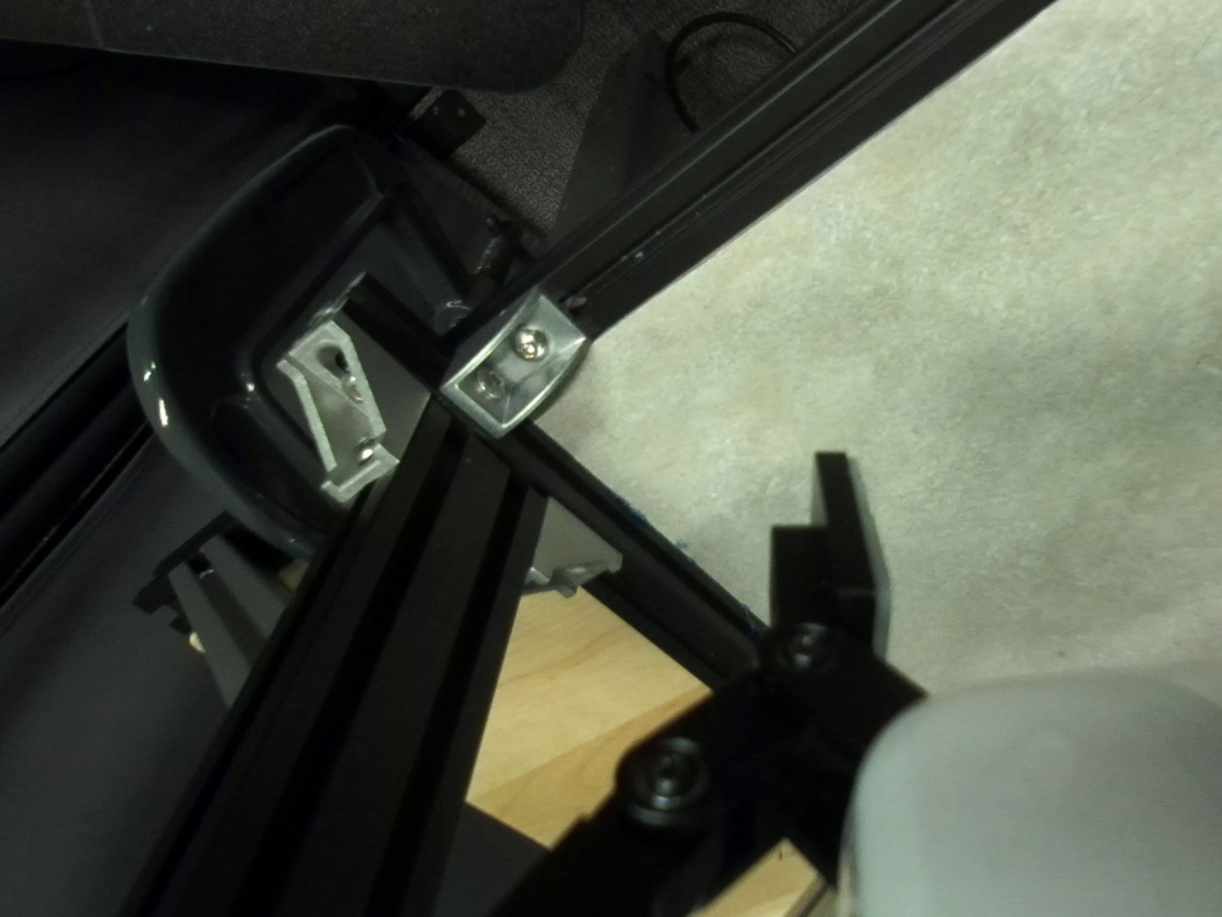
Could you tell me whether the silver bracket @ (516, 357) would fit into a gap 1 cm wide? no
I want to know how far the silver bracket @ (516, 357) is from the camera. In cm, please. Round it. approx. 23 cm
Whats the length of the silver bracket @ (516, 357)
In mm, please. approx. 34 mm
